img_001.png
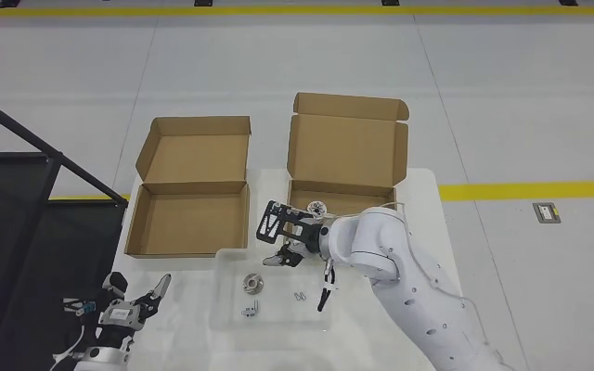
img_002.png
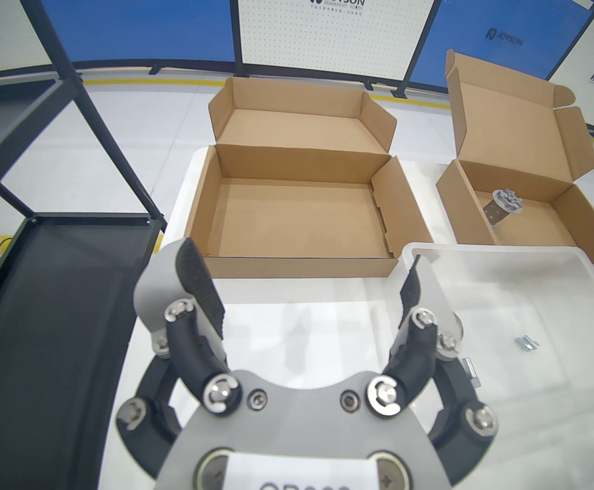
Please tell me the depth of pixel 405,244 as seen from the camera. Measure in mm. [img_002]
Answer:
Roughly 338mm.
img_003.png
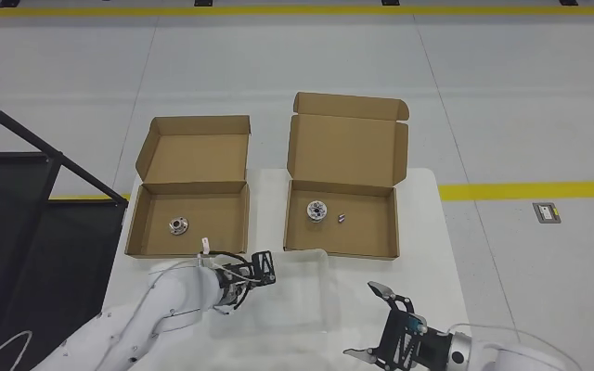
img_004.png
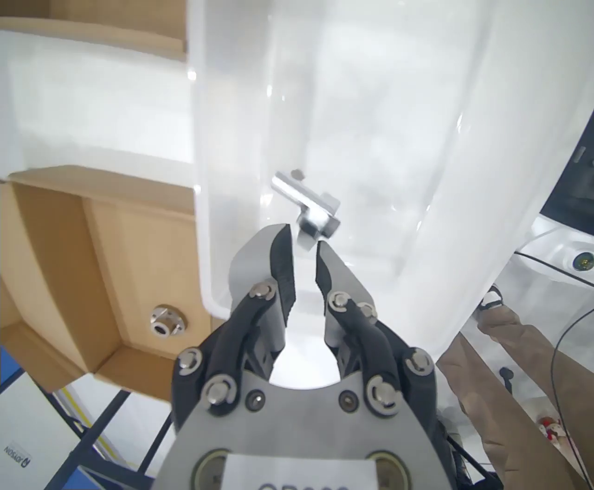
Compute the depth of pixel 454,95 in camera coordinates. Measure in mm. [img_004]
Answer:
Roughly 174mm.
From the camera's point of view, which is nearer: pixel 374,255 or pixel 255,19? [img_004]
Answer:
Pixel 255,19.
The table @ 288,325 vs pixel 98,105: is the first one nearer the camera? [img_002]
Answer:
Yes.
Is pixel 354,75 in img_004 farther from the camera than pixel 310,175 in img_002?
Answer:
No.
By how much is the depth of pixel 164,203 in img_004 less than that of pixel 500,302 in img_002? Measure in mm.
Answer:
128mm.
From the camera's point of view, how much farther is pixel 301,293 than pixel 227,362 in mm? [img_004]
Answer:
Roughly 208mm.
